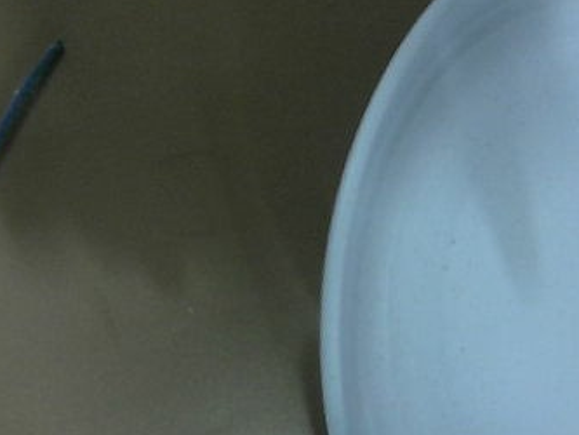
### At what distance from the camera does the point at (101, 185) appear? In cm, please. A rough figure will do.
~22 centimetres

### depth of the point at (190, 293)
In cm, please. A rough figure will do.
~23 centimetres

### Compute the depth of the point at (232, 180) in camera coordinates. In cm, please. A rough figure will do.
~23 centimetres

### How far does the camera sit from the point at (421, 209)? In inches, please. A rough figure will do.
~8 inches

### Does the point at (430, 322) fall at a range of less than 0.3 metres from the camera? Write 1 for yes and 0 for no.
1

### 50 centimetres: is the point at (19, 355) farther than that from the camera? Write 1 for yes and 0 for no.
0

